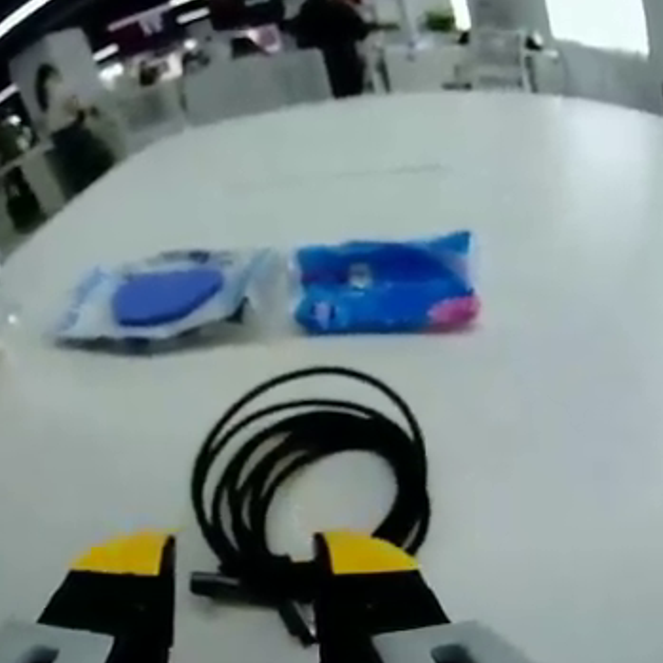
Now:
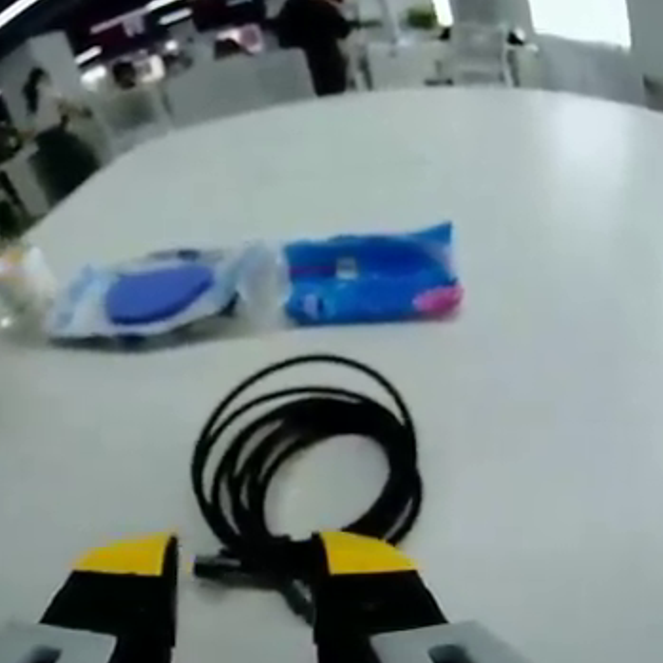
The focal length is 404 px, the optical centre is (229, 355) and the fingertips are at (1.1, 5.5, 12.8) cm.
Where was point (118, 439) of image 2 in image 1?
[120, 446]
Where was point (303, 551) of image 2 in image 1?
[303, 572]
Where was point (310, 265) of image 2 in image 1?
[323, 271]
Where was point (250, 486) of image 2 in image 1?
[252, 502]
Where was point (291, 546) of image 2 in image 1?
[291, 567]
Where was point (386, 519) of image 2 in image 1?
[393, 539]
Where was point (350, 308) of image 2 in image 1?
[362, 317]
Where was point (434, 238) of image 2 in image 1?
[450, 247]
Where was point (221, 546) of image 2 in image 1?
[220, 562]
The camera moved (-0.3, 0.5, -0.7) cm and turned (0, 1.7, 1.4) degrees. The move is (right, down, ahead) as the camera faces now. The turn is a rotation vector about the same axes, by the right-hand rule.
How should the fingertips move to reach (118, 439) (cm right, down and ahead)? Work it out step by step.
Same point in image 1: (120, 446)
Lens distortion: small
Without the rotation = (120, 446) rotated by (0, -1.7, -1.4) degrees = (109, 450)
Shift in y = 450 − 439 = 11 px
Pixels from centre = 450 − 355 = 95 px
Depth = (focal length × move down − pixels from centre × move ahead) / shift = (404 × 0.5 − 95 × (-0.7)) / 11 = (202 − (-66.5)) / 11 = 268.5 / 11 = 24.4 cm
Right of the camera ≈ -7.0 cm
Down from the camera ≈ 5.3 cm
Offset = (right, down, depth) − fingertips = (-7.0, 5.3, 24.4) − (1.1, 5.5, 12.8) = (-8.1, -0.2, 11.6) cm
Between the fingers? no
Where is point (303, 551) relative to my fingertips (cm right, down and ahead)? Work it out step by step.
Same point in image 1: (303, 572)
Lens distortion: too large to triangulate
Estimated depth ≈ 14.9 cm
Right of the camera ≈ 3.0 cm
Down from the camera ≈ 8.0 cm
Offset = (right, down, depth) − fingertips = (3.0, 8.0, 14.9) − (1.1, 5.5, 12.8) = (1.9, 2.5, 2.1) cm
Between the fingers? no
